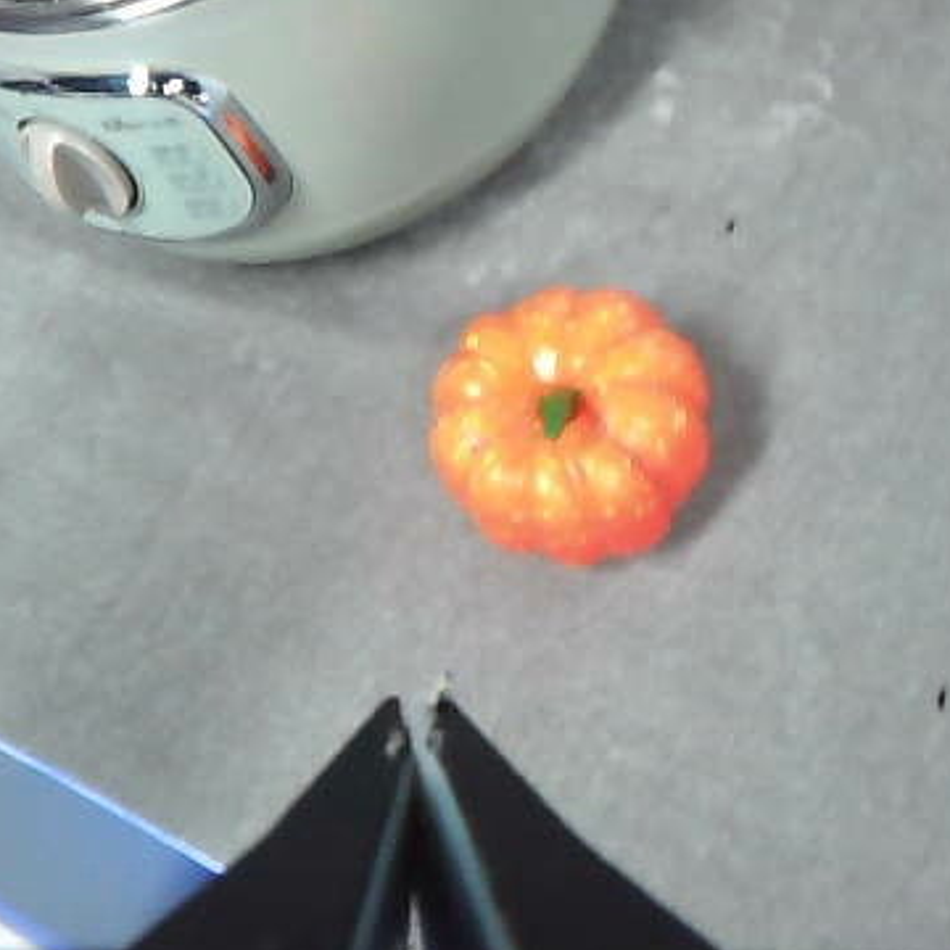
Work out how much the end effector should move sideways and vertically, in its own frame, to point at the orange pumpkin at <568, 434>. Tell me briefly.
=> Move 0.042 meters to the right and 0.029 meters down.
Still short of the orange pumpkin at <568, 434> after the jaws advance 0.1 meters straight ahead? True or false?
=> True
